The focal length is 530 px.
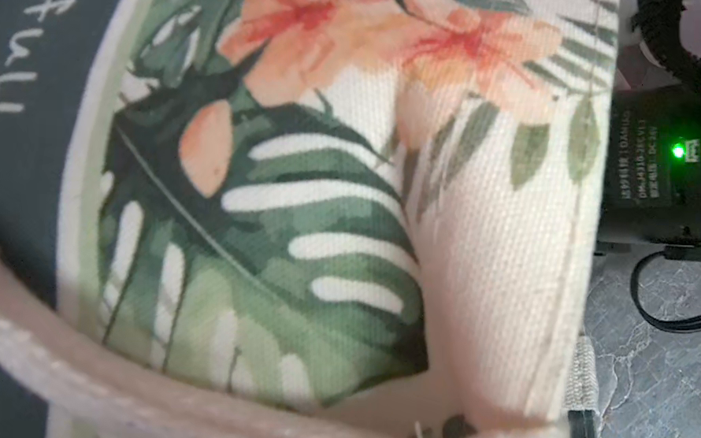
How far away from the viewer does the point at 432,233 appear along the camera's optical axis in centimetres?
9.6

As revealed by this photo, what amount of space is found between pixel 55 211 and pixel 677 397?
279mm

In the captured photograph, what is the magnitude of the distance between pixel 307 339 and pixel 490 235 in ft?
0.12

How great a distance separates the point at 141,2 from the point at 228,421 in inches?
3.72

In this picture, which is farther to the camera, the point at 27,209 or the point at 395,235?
the point at 27,209

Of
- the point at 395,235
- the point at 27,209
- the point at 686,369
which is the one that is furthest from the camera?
the point at 686,369

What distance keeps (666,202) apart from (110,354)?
6.05 inches

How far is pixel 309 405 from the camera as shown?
0.321 ft

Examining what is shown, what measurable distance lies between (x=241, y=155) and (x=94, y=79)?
0.04 metres

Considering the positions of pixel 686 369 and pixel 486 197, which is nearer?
pixel 486 197

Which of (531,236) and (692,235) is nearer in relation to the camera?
(531,236)

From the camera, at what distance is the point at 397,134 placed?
105mm

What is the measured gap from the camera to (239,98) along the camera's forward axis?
0.392ft

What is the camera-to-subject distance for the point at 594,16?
10.6 cm

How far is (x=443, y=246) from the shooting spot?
0.09m

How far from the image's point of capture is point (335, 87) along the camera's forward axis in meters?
0.11

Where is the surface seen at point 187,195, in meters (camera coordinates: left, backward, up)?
(0.030, -0.117, 0.004)

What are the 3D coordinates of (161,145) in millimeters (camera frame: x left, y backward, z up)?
(37, -123, 14)

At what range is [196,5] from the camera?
0.442 feet

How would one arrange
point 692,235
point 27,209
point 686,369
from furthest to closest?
point 686,369 → point 692,235 → point 27,209

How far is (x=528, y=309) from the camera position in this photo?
82 millimetres

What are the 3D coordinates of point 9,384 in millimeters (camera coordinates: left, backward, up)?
(62, -122, -30)

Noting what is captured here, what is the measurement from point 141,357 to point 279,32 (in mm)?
67
